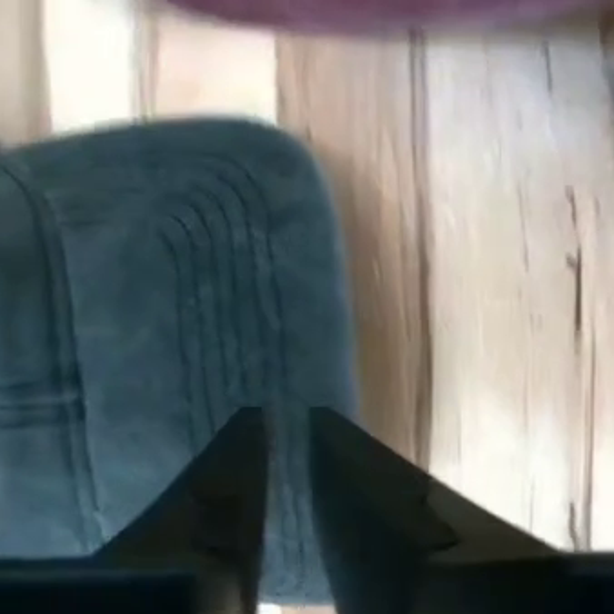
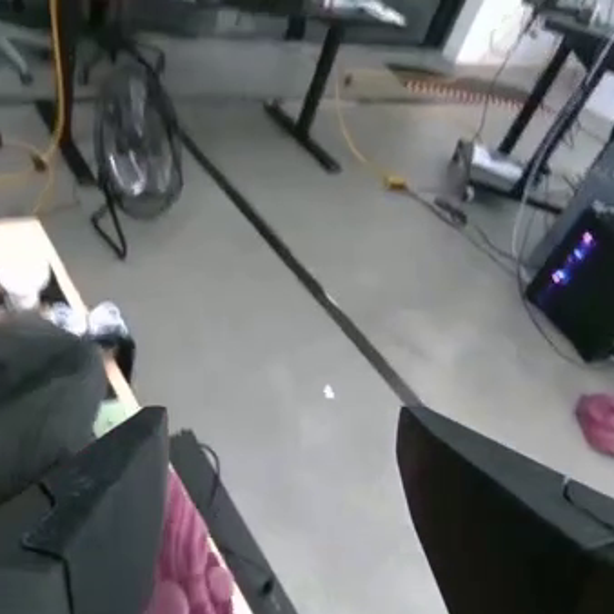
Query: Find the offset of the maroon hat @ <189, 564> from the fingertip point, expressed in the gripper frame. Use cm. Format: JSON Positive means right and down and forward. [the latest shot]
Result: {"right_cm": -3.3, "down_cm": 14.5, "forward_cm": 12.4}
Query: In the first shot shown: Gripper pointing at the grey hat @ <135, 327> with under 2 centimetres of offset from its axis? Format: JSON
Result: {"estimate": false}
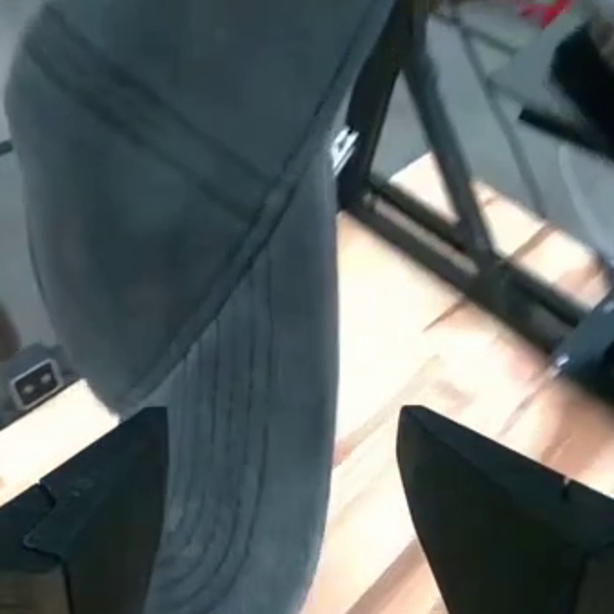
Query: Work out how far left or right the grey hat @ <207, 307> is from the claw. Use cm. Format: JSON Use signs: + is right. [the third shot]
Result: {"right_cm": -1.7}
